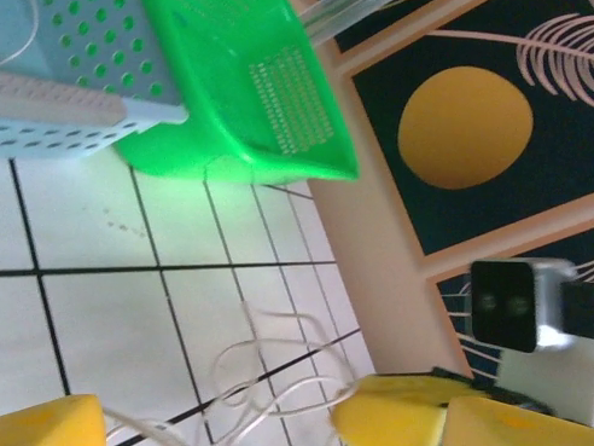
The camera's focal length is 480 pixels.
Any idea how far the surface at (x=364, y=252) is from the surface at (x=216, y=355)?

~433 millimeters

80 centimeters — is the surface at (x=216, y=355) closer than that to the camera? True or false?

True

